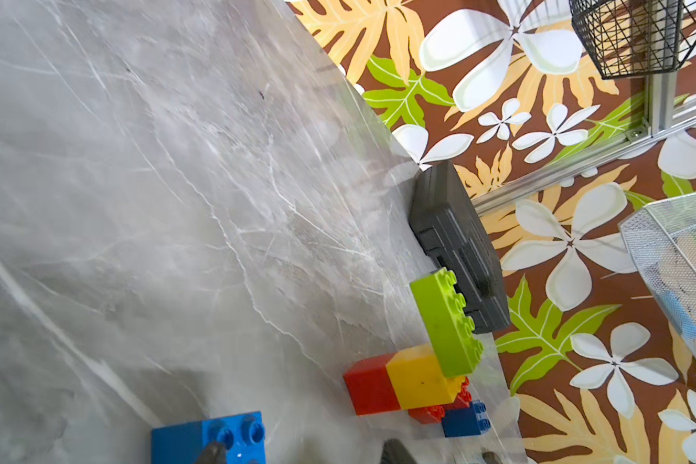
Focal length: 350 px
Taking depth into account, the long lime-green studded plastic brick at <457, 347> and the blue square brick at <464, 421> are 202 mm apart.
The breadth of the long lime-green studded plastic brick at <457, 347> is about 30 mm.
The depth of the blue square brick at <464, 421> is 381 mm.
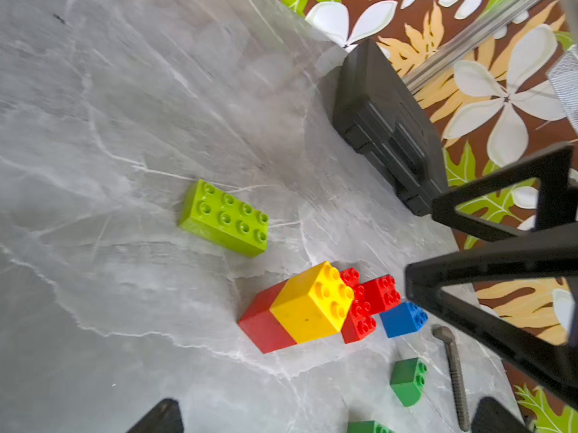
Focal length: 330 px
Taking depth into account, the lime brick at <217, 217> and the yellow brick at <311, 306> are 94 mm apart.
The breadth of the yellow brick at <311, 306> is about 48 mm.
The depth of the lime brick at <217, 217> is 234 mm.
